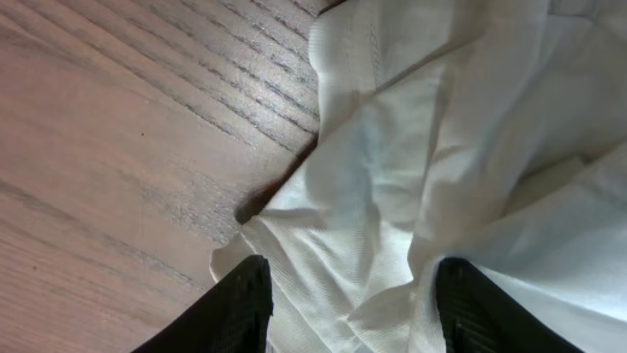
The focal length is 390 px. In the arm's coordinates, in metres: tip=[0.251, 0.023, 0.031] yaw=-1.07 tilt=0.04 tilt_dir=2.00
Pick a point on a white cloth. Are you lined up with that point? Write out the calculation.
White cloth: at (524, 62)
Where the gripper would land: (356, 216)
Gap right in the image ≈ 0.042 m
Gap up in the image ≈ 0.045 m
Image right, in the arm's axes = (cos(yaw), sin(yaw)) = (cos(-1.07), sin(-1.07)) = (0.480, -0.877)
Image up, in the arm's axes = (-sin(yaw), cos(yaw)) = (0.877, 0.480)
Move = gap right × image right + gap up × image up = 0.042 × (0.480, -0.877) + 0.045 × (0.877, 0.480) = (0.060, -0.015) m
Target = tip + move = (0.251, 0.023) + (0.060, -0.015) = (0.311, 0.008) m
Distance to move = √(0.060² + (-0.015)²) = 0.062 m
Lined up (within 0.02 m)? 0.062 ≥ 0.02, so no
